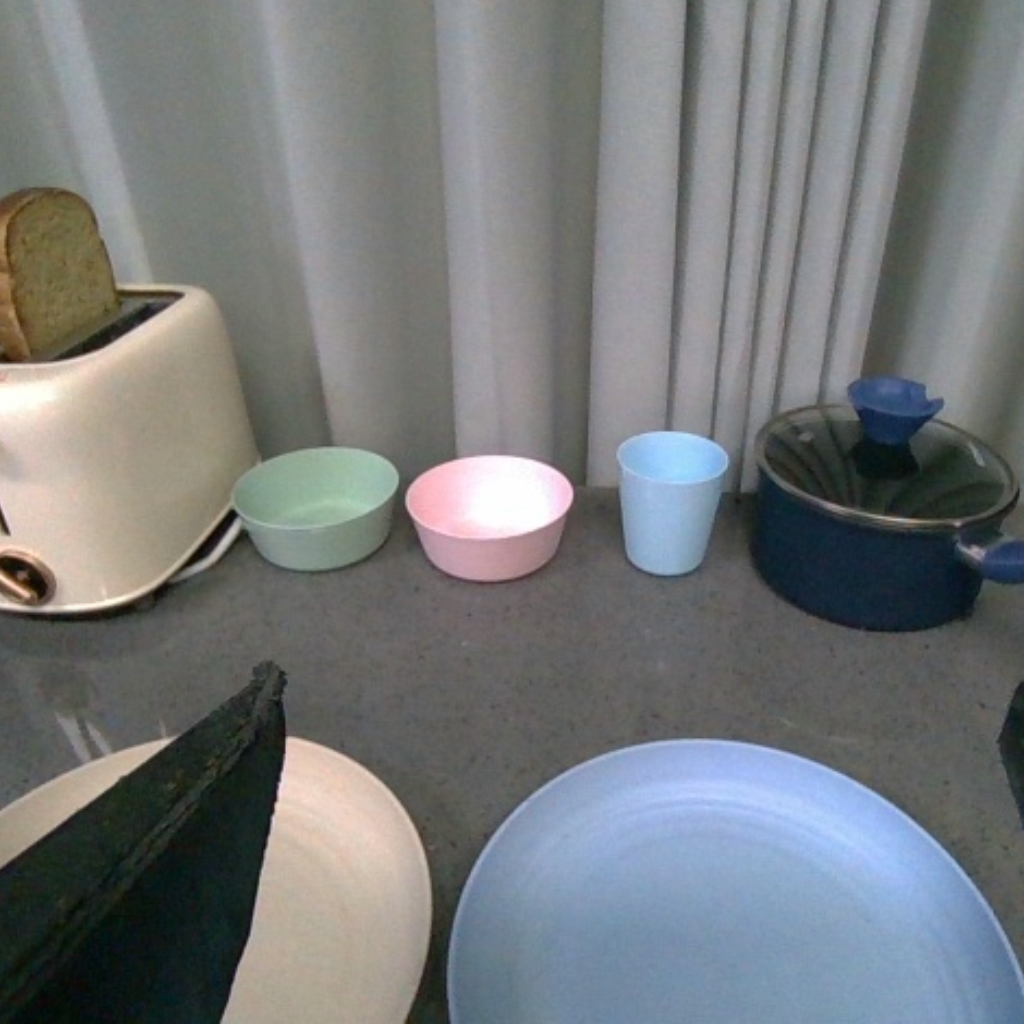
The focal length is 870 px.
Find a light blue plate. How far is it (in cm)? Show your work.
Pixel: (739, 896)
Edges: (467, 881), (970, 881)
Size in the image = 970 - 467 = 503 px
Physical size: about 21.2 cm
Distance from the camera = focal length * physical size / size in the image = 870 * 21.2 / 503 = 36.7 cm
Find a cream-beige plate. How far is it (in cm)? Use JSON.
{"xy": [338, 872], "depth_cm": 38.9}
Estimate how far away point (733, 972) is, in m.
0.36
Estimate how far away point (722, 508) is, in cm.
69.7
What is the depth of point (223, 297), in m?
0.69
